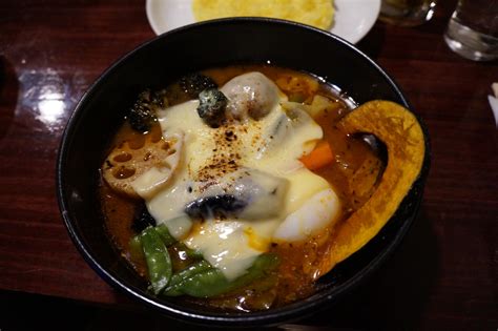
[request] Which one is less deep in the scene, the green vegetable at (220, 282) or the broccoli floret at (146, 109)?
[reply] The green vegetable
[request] How far is the spot at pixel (83, 34) from the black ceramic bowl at (192, 59), in cm?
[reply] 12.6 cm
[request] The black ceramic bowl: less than 100 cm from camera? Answer yes or no.
[reply] Yes
[request] camera to the melted cheese distance pls
Give it in cm.
[reply] 38.2 cm
[request] Can you measure the spot at pixel (301, 99) to the broccoli floret at (146, 109), in cm?
[reply] 8.9 cm
[request] I'd like to know which is nearer the camera: the spot at pixel (58, 28) or the spot at pixel (301, 99).
[reply] The spot at pixel (301, 99)
[request] Could you tell me how far apart the green vegetable at (220, 282) and the melted cheese at (248, 152) really are, in cm?
[reply] 7.4 cm
